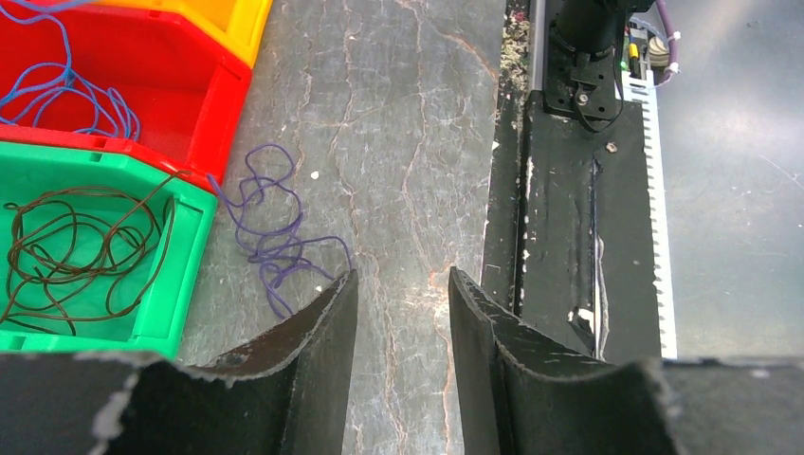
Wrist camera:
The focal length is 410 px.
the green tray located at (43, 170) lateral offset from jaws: Left 23.1 cm.
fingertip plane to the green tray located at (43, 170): 11.4 cm.
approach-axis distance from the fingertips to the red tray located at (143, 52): 23.8 cm.
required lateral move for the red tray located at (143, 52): Left.
